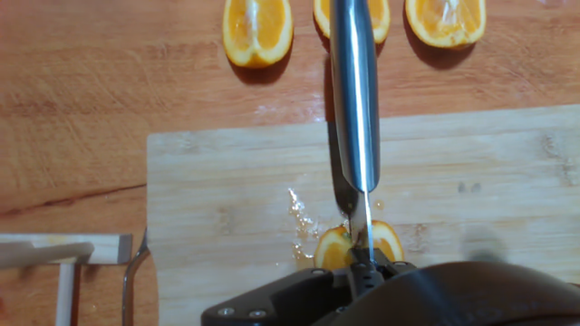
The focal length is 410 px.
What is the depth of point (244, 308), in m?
0.115
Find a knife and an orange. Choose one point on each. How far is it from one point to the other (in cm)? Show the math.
Knife: pixel (353, 57), depth ≈ 20.4 cm
Orange: pixel (256, 27), depth ≈ 27.7 cm
Difference in the image plane ≈ 6.8 cm
Depth difference = 27.7 − 20.4 = 7.3 cm
Total distance = √(difference in the image plane² + depth difference²) = √(6.8² + 7.3²) = 10.0 cm
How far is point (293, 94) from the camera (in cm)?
30.6
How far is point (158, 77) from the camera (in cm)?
31.2
